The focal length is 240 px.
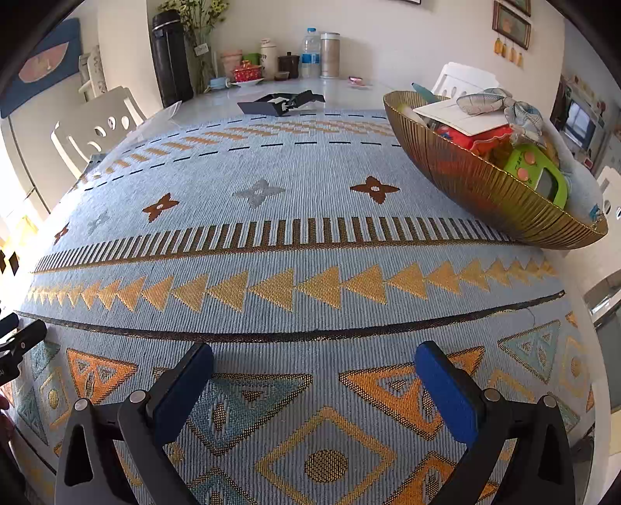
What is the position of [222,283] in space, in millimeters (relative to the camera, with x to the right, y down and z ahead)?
(-54, 5, 136)

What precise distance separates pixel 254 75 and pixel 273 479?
0.901 m

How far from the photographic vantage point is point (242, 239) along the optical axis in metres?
0.158

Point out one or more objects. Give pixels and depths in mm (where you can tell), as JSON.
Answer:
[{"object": "green handheld toy", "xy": [537, 173]}, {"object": "tall black flask", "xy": [170, 58]}, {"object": "patterned blue cloth", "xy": [295, 194], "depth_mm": 187}, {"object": "gold ribbed bowl", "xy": [484, 190], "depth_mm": 113}]

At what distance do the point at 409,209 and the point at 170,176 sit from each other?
25.4 cm

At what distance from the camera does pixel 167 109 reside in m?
0.363

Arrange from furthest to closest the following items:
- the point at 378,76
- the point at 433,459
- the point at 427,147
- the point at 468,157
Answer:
the point at 378,76, the point at 427,147, the point at 468,157, the point at 433,459

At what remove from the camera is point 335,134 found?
26.8 cm

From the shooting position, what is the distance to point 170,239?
0.528 ft

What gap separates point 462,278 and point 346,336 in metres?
0.090

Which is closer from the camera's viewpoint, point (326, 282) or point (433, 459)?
point (433, 459)

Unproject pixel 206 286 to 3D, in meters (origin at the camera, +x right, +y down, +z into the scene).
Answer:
(-0.065, 0.006, 0.136)

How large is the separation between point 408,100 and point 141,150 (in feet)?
1.402

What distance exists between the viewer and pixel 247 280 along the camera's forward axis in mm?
138

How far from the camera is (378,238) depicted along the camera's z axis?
6.20 inches

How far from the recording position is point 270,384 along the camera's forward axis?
0.103 metres

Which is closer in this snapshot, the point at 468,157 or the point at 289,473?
the point at 289,473

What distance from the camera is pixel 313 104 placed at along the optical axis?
1.215 ft
